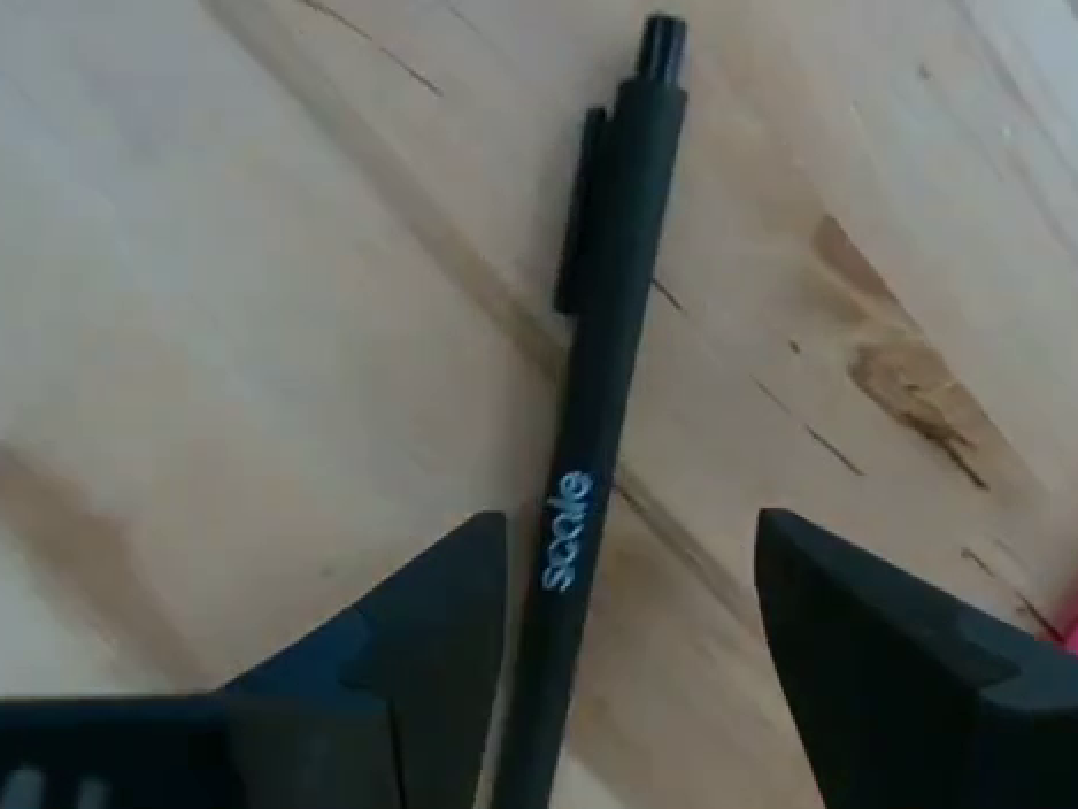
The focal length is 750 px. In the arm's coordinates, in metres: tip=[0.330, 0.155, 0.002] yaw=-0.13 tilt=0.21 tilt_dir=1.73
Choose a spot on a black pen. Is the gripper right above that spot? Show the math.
Black pen: at (591, 389)
Spot straight below the gripper: (641, 519)
Error right in the picture ≈ -0.008 m
Error up in the picture ≈ 0.021 m
Picture right, in the arm's axes = (cos(yaw), sin(yaw)) = (cos(-0.13), sin(-0.13)) = (0.992, -0.130)
Picture up, in the arm's axes = (-sin(yaw), cos(yaw)) = (0.130, 0.992)
Move = error right × picture right + error up × picture up = -0.008 × (0.992, -0.130) + 0.021 × (0.130, 0.992) = (-0.005, 0.022) m
Goal = tip + move = (0.330, 0.155) + (-0.005, 0.022) = (0.325, 0.177) m
Distance to move = √((-0.005)² + 0.022²) = 0.023 m
Lined up (within 0.02 m)? 0.023 ≥ 0.02, so no
